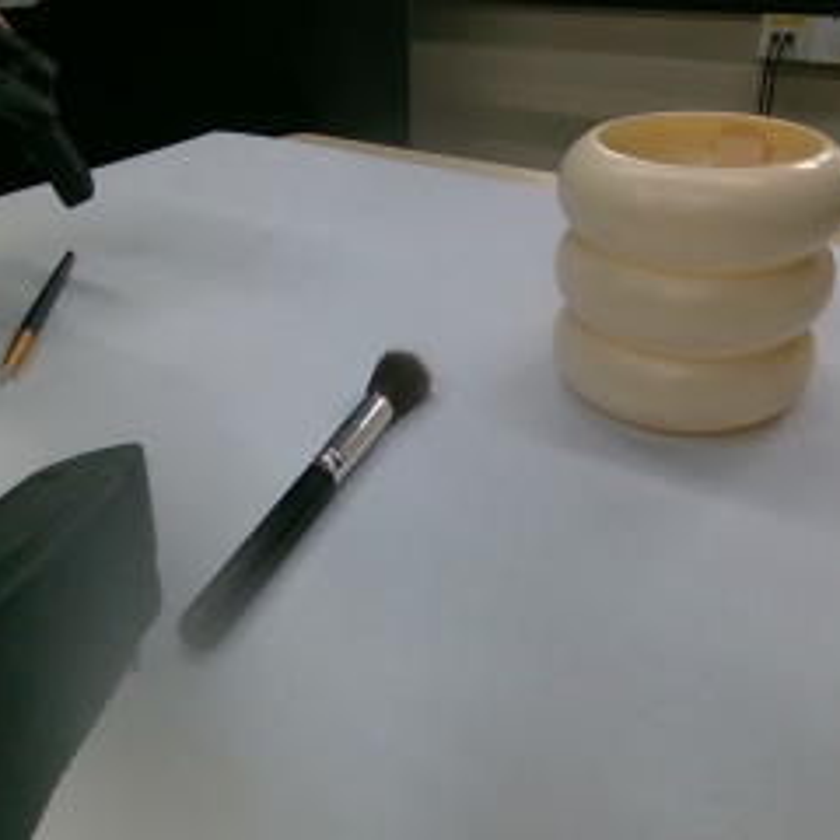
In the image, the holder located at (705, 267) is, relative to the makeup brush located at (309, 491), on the right.
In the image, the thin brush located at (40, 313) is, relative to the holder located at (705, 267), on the left.
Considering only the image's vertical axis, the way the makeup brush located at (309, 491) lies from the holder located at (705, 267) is down.
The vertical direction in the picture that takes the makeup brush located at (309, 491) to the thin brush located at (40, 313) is up.
